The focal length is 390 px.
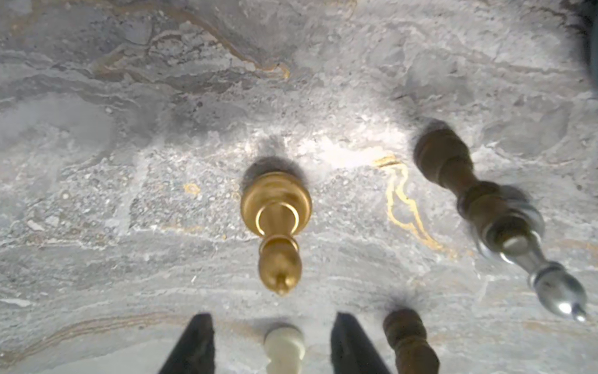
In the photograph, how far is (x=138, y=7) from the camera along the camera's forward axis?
0.357 ft

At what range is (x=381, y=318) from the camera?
0.183m

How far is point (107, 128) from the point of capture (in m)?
0.128

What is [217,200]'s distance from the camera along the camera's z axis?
0.146 m

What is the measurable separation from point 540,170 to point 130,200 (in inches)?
5.98

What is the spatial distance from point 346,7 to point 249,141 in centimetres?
5.3

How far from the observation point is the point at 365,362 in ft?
0.272

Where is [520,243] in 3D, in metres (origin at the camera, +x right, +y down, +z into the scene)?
(0.055, 0.012, 0.104)

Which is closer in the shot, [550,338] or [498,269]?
[498,269]

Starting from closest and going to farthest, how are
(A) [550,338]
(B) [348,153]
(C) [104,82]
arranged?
1. (C) [104,82]
2. (B) [348,153]
3. (A) [550,338]

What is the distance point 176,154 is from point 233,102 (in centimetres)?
2.7

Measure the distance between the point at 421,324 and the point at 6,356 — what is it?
18.0 centimetres

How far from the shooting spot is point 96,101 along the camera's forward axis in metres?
0.123

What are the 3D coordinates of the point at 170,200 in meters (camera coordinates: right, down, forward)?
(-0.048, 0.004, 0.144)

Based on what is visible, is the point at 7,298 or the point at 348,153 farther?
the point at 7,298

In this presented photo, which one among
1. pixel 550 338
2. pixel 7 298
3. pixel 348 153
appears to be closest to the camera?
pixel 348 153

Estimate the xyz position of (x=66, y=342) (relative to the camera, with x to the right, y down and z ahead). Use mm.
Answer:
(-101, 62, 176)

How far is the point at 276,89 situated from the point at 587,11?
102 mm

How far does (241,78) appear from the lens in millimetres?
123

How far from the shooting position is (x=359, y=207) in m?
0.153

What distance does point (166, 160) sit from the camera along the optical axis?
0.136 meters

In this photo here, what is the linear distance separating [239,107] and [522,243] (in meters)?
0.088

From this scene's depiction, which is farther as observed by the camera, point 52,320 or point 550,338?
point 550,338
